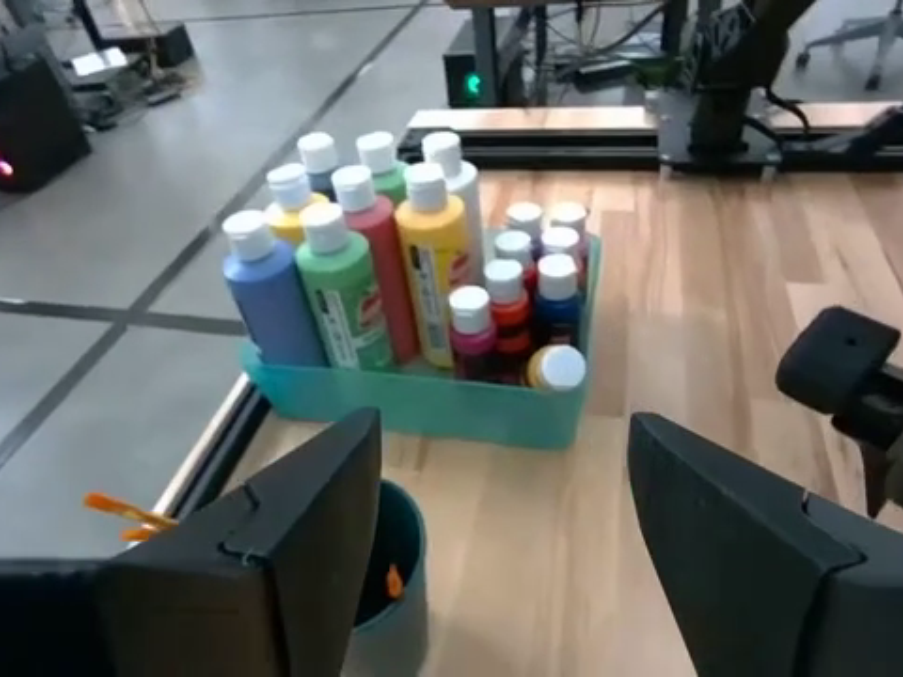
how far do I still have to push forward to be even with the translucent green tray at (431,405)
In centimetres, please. 28.7 centimeters
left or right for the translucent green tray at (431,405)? left
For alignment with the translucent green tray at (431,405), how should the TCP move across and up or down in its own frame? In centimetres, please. left by 2.6 centimeters; down by 12.9 centimeters
